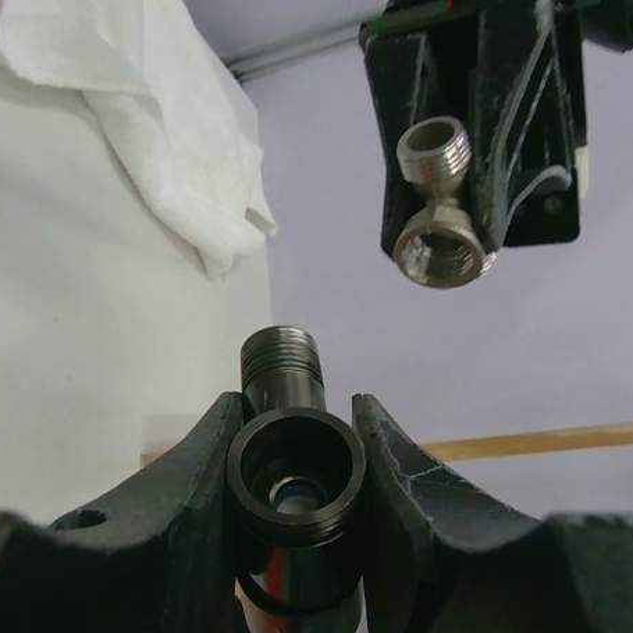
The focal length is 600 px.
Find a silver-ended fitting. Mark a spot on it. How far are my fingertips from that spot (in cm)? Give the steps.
Where the fingertips would meet: at (299, 403), depth ≈ 15.0 cm
Silver-ended fitting: at (437, 253), depth ≈ 17.8 cm
Forward = object depth - fingertip depth = 17.8 - 15.0 = 2.8 cm
Right of the fingertips ≈ 4.0 cm
Down from the fingertips ≈ -4.1 cm
Distance = sqrt(forward^2 + right^2 + down^2) = sqrt(2.8^2 + 4.0^2 + (-4.1)^2) = 6.4 cm
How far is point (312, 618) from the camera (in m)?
0.113
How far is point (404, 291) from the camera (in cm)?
80.1
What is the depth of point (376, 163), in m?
0.843
